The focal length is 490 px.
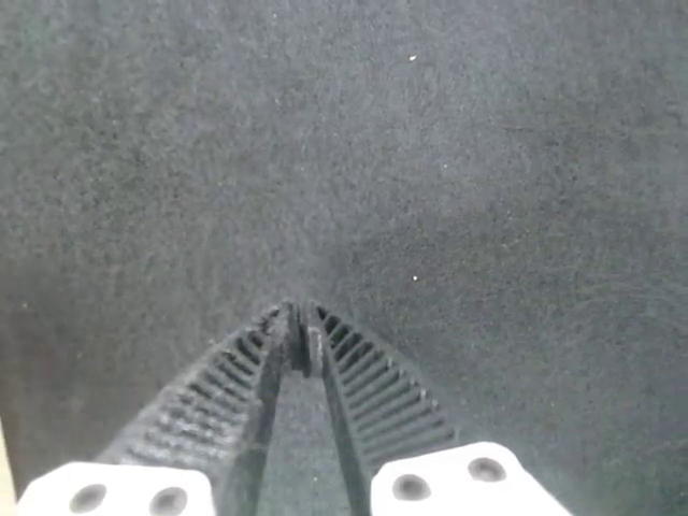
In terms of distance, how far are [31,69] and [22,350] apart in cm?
8.4

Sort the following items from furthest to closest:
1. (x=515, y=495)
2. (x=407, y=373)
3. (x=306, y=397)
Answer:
(x=306, y=397) > (x=407, y=373) > (x=515, y=495)

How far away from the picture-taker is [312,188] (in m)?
0.142

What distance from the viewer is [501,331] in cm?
14.1

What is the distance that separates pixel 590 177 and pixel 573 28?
4.2 centimetres

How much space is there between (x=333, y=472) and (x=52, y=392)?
0.281 feet

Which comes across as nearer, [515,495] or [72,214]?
[515,495]

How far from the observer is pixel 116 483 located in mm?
72

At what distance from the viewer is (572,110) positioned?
138mm

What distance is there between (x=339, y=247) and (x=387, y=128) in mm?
37

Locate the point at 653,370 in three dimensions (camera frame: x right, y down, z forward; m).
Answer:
(0.090, 0.034, 0.140)

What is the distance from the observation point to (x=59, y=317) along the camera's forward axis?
0.145 meters

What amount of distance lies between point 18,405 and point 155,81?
10.6cm

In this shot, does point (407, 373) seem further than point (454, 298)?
No

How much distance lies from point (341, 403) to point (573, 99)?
0.107 m

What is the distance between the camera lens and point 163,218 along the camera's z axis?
0.475 feet

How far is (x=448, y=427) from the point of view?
0.282 ft

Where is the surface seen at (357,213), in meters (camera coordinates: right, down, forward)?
(0.006, -0.011, 0.142)

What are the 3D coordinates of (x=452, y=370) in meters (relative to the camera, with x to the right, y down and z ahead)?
(0.033, 0.035, 0.142)

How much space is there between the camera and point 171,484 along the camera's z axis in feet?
0.234

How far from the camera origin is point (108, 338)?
141 mm

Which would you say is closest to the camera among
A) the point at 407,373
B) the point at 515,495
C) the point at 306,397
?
the point at 515,495

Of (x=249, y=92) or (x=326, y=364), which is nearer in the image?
(x=326, y=364)
